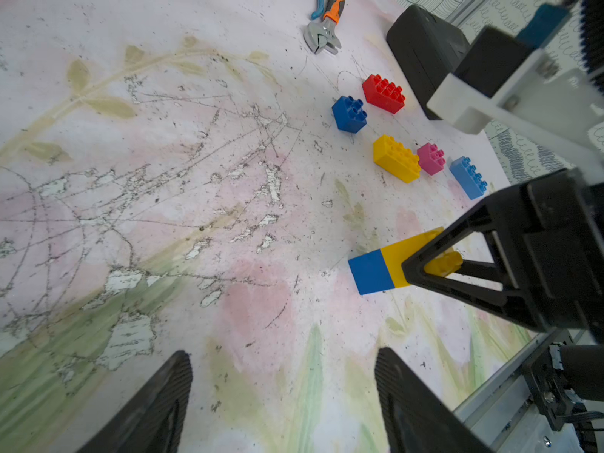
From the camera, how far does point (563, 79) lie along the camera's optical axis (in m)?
0.131

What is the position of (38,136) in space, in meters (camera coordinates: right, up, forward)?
(-0.154, 0.049, 0.136)

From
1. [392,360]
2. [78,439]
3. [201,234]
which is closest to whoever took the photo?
[392,360]

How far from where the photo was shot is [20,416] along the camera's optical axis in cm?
10.2

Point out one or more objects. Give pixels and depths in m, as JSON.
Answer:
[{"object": "yellow brick", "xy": [395, 157], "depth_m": 0.323}, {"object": "pink brick", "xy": [431, 157], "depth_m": 0.384}, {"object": "red brick", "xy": [384, 93], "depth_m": 0.369}, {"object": "light blue brick", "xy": [468, 176], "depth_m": 0.443}]

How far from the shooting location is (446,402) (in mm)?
258

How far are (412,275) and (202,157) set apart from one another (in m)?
0.179

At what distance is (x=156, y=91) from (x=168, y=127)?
0.030 m

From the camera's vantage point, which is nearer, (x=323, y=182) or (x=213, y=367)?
(x=213, y=367)

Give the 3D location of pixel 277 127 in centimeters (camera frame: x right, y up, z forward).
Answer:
(-2.6, 9.2, 25.0)

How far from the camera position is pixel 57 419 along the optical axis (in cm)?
10.9

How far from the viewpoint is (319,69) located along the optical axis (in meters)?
0.328

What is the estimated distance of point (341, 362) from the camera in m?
0.205

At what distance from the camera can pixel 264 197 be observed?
0.214m

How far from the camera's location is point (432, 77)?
453mm

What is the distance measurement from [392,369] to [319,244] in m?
0.149

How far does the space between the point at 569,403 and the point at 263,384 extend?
0.418 metres

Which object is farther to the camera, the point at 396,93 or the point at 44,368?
the point at 396,93
